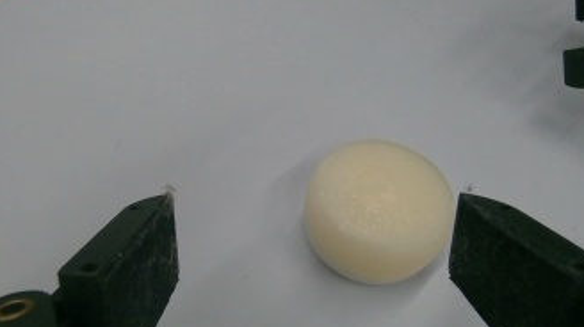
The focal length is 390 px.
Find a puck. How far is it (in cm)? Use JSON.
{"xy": [378, 212], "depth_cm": 16.1}
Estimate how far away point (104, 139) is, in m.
0.22
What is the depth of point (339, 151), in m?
0.18
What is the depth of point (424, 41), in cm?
29.2
